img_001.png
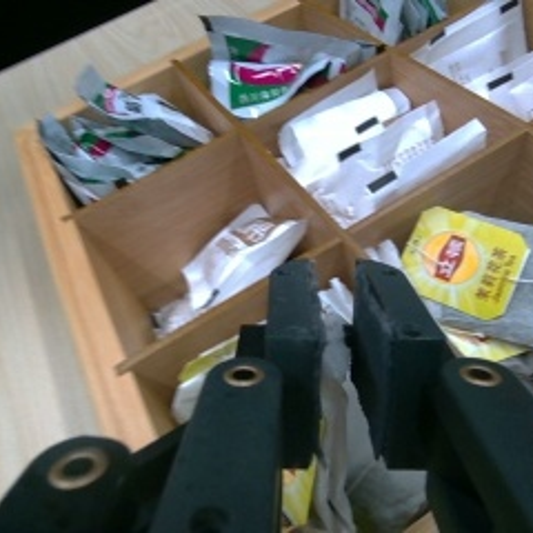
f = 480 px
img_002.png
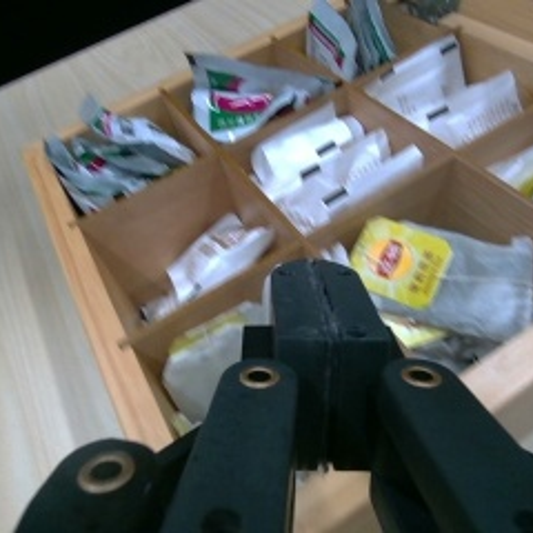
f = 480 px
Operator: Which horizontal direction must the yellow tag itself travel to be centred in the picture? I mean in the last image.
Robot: Left.
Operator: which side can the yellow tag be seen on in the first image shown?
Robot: Right.
